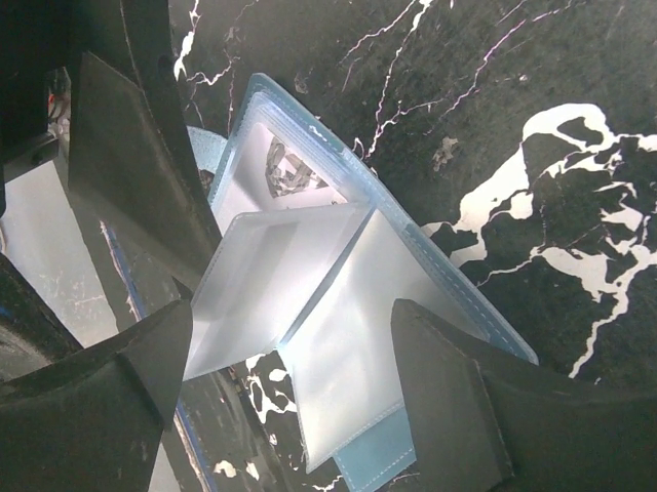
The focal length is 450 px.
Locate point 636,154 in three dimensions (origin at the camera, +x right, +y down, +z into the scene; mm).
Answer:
(76, -23, 115)

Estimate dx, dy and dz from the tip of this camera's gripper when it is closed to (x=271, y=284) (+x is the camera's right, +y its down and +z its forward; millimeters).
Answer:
(-8, -6, 14)

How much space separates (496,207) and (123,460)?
0.396 ft

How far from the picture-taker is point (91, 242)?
1.264 feet

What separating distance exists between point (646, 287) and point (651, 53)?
0.057 m

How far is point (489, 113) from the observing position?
137mm

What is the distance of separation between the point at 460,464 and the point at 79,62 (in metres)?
0.141

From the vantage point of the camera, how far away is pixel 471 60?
0.452 ft

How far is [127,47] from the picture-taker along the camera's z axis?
11.5 cm

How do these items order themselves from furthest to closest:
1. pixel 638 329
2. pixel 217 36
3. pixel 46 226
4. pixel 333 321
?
pixel 46 226, pixel 217 36, pixel 333 321, pixel 638 329

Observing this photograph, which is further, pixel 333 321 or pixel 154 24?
pixel 333 321

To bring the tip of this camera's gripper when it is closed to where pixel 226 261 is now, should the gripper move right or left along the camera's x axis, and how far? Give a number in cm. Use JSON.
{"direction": "left", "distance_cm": 1.9}

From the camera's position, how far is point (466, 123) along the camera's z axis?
0.142 meters

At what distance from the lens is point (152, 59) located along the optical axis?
0.123m

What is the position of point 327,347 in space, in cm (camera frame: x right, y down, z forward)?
(-0.1, 4.4, 19.1)

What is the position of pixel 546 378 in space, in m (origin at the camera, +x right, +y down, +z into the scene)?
(0.037, 0.023, 0.078)

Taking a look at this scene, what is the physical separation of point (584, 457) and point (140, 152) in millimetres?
129

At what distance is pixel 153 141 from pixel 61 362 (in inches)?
2.69

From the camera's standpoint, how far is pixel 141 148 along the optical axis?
0.429 ft

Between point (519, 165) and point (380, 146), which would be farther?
point (380, 146)

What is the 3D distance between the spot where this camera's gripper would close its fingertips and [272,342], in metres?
0.058

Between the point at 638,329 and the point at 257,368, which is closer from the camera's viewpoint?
the point at 638,329

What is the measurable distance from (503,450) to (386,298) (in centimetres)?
9.8

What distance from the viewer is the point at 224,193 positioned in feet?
0.699

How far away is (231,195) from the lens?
0.682 feet

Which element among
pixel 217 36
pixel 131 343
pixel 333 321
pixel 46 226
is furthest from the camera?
pixel 46 226

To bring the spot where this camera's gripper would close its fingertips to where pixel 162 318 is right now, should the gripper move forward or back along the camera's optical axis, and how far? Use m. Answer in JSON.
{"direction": "back", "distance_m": 0.028}
